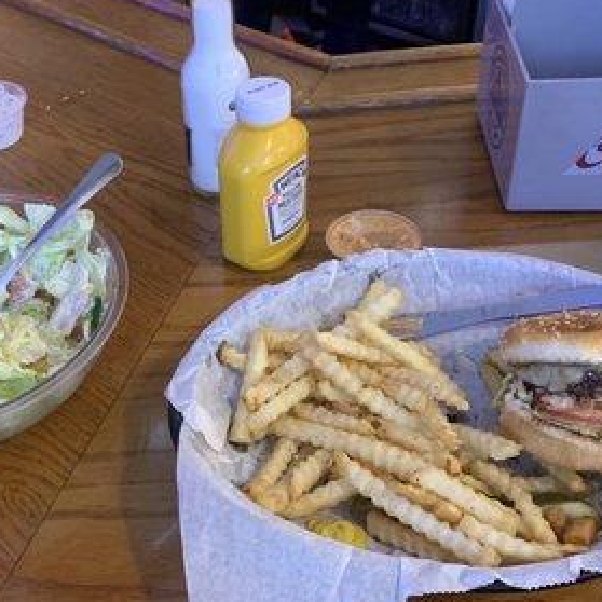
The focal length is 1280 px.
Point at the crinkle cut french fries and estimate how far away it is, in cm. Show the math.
Location: (391, 447)
Edge pixels: (219, 348), (577, 551)
Span in pixels = √((577 − 219)² + (551 − 348)²) = 412 px
Physical span ≈ 19.6 cm
Depth = focal length × physical span / span in pixels = 1280 × 19.6 / 412 = 60.9 cm
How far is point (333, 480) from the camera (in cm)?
60.9
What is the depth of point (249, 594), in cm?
56.5
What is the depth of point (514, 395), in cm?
62.5
